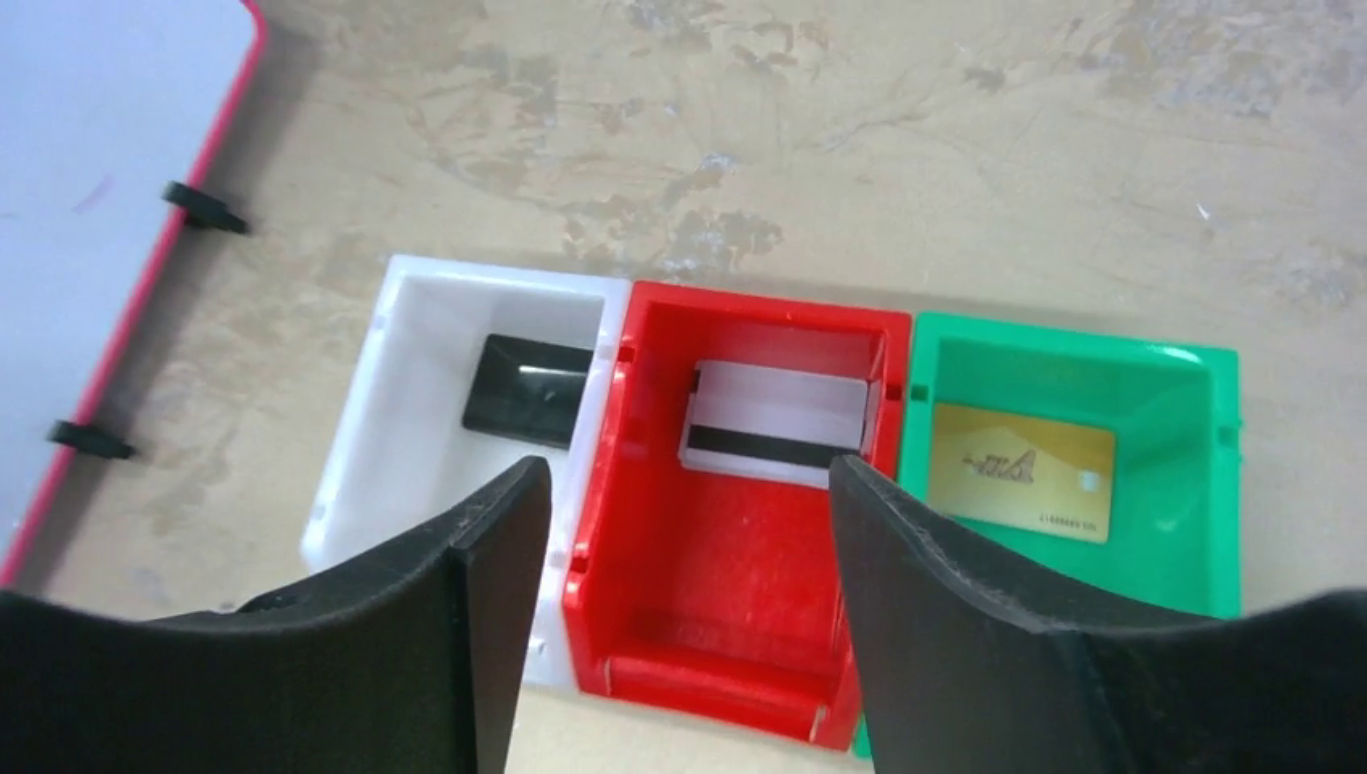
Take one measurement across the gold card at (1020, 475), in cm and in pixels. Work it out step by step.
Actual size ≈ 5.4 cm
Edges: (1011, 526), (1031, 416)
Size in the image = sqrt((1031 - 1011)^2 + (526 - 416)^2) = 112 px
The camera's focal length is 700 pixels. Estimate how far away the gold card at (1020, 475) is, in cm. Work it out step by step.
Depth = focal length * actual size / size in the image = 700 * 5.4 / 112 = 33.8 cm
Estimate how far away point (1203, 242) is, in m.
0.353
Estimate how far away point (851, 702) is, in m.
0.272
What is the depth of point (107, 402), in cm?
42.6
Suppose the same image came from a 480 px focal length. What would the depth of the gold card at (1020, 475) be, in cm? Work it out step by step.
Depth = focal length * actual size / size in the image = 480 * 5.4 / 112 = 23.1 cm
